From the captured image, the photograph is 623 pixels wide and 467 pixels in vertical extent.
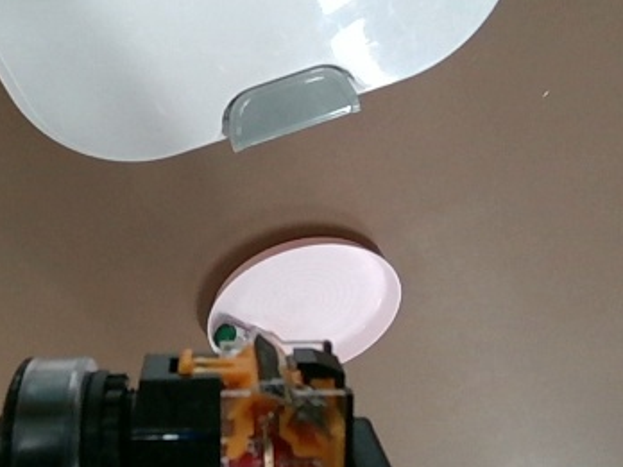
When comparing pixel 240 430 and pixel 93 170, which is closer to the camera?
pixel 240 430

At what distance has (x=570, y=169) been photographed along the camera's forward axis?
63.6cm

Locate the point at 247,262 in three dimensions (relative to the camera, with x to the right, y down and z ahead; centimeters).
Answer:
(-5.6, 2.4, 60.0)

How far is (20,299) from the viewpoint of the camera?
565mm

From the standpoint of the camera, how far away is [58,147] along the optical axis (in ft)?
1.570

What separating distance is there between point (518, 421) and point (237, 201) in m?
0.554

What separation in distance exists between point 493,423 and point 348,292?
14.67 inches

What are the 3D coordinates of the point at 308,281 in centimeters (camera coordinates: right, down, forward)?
(-0.4, 4.3, 62.8)

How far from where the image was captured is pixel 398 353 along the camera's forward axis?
75.8cm

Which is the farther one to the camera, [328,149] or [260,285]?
[260,285]

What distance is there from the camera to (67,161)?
0.488m

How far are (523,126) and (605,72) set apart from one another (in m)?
0.073

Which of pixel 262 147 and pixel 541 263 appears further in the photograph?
pixel 541 263

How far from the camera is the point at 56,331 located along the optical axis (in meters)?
0.602

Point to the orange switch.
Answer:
[231, 451]

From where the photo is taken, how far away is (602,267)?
749 mm

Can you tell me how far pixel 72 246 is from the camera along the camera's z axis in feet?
1.781

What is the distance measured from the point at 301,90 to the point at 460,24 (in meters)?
0.080
